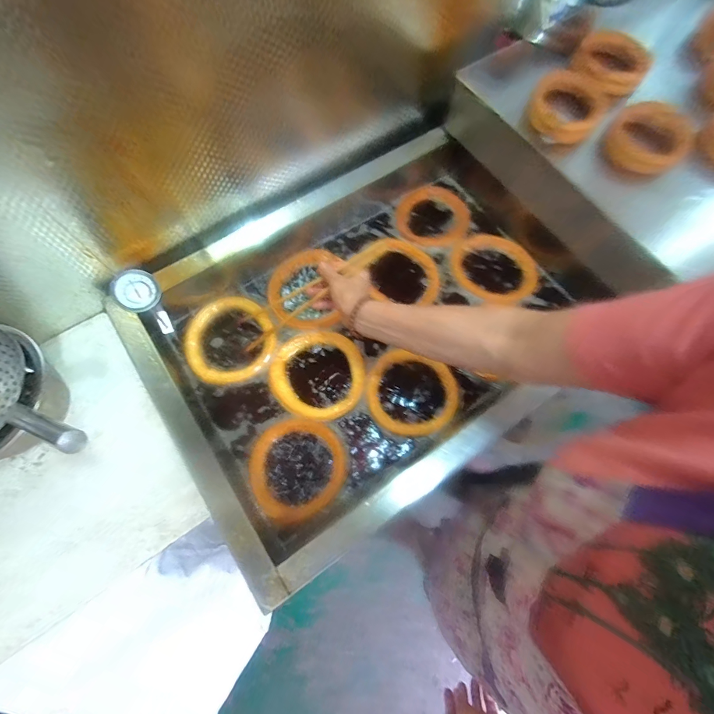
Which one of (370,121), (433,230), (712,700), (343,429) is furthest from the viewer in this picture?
(370,121)

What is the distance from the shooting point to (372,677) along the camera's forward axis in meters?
1.148

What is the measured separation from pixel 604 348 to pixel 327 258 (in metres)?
0.572

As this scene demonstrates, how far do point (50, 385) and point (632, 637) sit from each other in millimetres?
727

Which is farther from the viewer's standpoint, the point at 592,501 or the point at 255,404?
the point at 255,404

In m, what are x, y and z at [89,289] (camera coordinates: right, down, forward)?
(-0.472, -0.118, 0.612)

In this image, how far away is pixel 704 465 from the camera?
20.6cm

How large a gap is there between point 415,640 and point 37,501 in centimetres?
121.6

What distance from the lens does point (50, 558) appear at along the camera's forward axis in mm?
503

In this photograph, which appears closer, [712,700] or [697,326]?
[712,700]

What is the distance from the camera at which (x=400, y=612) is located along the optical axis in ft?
3.942

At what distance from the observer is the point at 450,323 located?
42.0 cm

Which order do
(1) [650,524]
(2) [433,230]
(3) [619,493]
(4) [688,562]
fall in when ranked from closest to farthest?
(4) [688,562], (1) [650,524], (3) [619,493], (2) [433,230]

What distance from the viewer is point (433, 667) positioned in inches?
46.44

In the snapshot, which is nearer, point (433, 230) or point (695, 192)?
point (433, 230)

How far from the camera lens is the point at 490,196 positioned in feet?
2.572

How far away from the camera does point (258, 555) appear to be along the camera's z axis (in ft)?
1.609

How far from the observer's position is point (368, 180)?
2.681ft

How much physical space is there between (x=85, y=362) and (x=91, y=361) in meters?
0.010

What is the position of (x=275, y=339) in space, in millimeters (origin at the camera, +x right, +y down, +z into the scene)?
(-161, -35, 684)

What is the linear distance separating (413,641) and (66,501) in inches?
46.74

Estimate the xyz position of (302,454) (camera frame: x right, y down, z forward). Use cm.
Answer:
(-9.7, 17.6, 62.6)

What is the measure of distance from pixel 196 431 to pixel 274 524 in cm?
19.8
